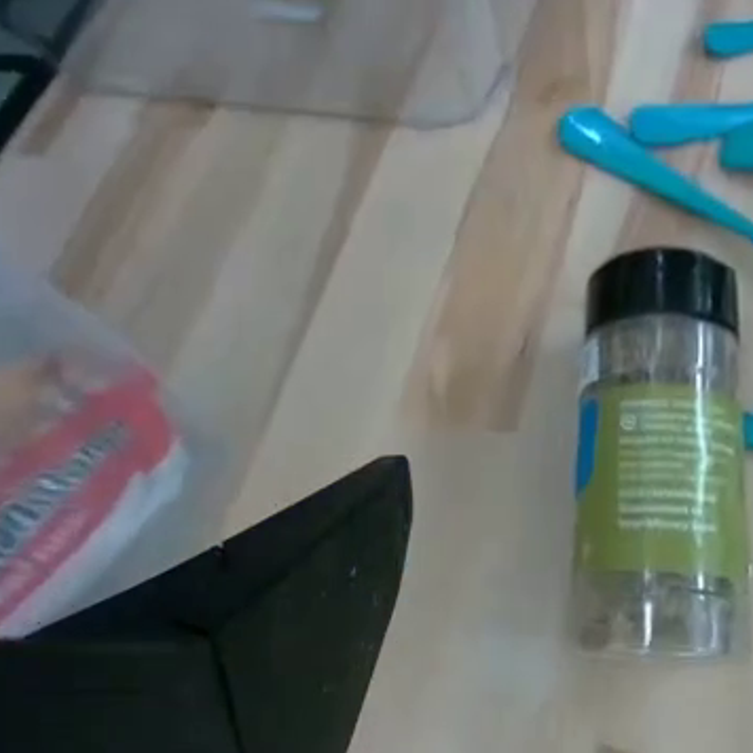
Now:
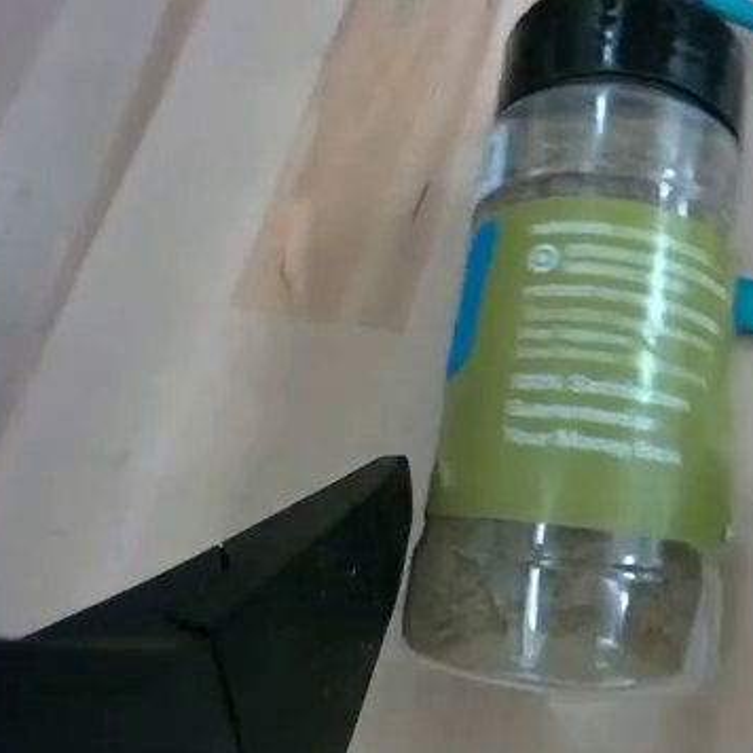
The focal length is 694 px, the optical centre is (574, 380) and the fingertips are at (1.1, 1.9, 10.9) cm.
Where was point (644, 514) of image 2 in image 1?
[702, 562]
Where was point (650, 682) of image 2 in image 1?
[712, 656]
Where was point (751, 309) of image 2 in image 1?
out of view
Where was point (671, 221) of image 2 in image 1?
[702, 393]
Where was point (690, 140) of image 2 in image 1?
[708, 343]
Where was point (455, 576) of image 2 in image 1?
[601, 605]
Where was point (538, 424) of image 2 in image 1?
[636, 516]
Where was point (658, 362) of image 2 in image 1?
[701, 476]
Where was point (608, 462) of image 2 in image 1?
[678, 534]
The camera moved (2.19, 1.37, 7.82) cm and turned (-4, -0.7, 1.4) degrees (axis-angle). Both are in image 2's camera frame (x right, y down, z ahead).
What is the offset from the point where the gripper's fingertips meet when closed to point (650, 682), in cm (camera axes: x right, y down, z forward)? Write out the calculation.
Same point in image 1: (712, 656)
Lens distortion: small
Without the rotation = (712, 656) rotated by (4, 0.7, -1.4) degrees = (723, 598)
Shift in y = 598 - 682 = -84 px
Pixels from centre = 598 - 380 = 218 px
Depth = (focal length * move down - pixels from centre * move ahead) / shift = (694 * 1.37 - 218 * 7.82) / (-84) = (950.78 - 1704.76) / (-84) = -753.98 / (-84) = 9.0 cm
Right of the camera = (x - centre x) * depth / focal length = (650 - 574) * 9.0 / 694 = 1.0 cm
Down from the camera = (y - centre y) * depth / focal length = (682 - 380) * 9.0 / 694 = 3.9 cm
From the fingertips = (right, down, depth) - fingertips = (1.0, 3.9, 9.0) - (1.1, 1.9, 10.9) = (-0.1, 2.0, -1.9) cm
Between the fingers? maybe
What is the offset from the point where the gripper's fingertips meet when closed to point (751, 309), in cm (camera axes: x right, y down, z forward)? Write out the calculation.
Same point in image 1: out of view, so can't triangulate
Depth ~ 13.8 cm
Right of the camera = (x - centre x) * depth / focal length = (751 - 574) * 13.8 / 694 = 3.5 cm
Down from the camera = (y - centre y) * depth / focal length = (309 - 380) * 13.8 / 694 = -1.4 cm
From the fingertips = (right, down, depth) - fingertips = (3.5, -1.4, 13.8) - (1.1, 1.9, 10.9) = (2.4, -3.3, 2.9) cm
Between the fingers? no
